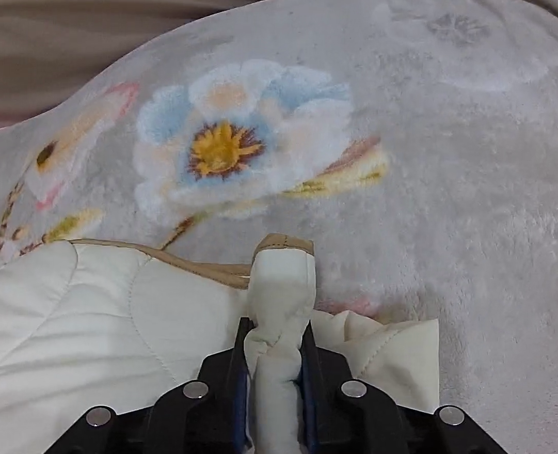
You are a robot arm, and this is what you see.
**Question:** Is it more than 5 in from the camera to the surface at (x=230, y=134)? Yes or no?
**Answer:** yes

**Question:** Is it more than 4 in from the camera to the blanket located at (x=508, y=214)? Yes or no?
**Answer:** yes

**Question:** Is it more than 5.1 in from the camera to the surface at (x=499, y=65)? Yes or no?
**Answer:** yes

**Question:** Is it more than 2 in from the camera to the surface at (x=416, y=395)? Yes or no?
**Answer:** yes

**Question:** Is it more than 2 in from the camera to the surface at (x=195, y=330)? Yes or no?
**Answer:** yes

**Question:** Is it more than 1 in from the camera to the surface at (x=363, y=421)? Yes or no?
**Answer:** yes

